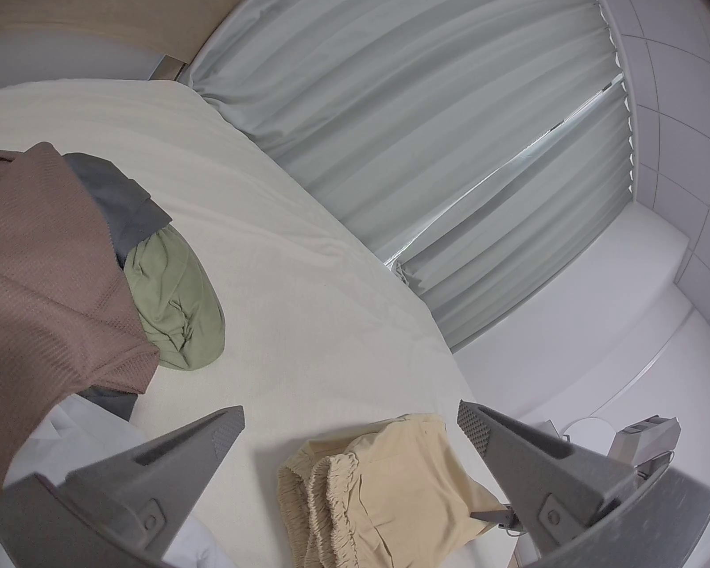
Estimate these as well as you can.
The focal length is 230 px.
### how far is the point at column 503, row 399 from the point at column 422, row 453 in real life
Tell me briefly.
approx 213.5cm

### Of the point at column 212, row 294 and the point at column 270, row 206, which one is farther from the camera? Answer in a sentence.
I think the point at column 270, row 206.

### How much further away from here is the point at column 460, row 313 than the point at column 534, row 177? Tell me briefly.
Something like 68.3cm.

### What's the camera depth reading for the point at column 178, row 337? Answer in a sentence.
It's about 16.1cm away.

### How far does the point at column 503, row 399 lie from the point of view of this shot? Tell me briefly.
Depth: 180.3cm.

### How far from the point at column 460, row 313 is the point at column 178, row 337? Answer in a sentence.
The distance is about 197.2cm.

### Tell me the distance from the camera to the point at column 422, row 453. Tell me briefly.
About 31.9cm from the camera.

### need distance the point at column 534, row 177 to the point at column 212, row 294
Tell me briefly.
Straight line: 171.4cm.

